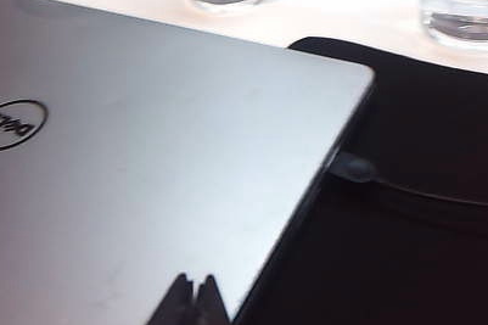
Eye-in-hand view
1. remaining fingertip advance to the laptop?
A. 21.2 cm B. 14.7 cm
B. 14.7 cm
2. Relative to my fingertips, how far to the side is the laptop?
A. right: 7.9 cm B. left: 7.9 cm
B. left: 7.9 cm
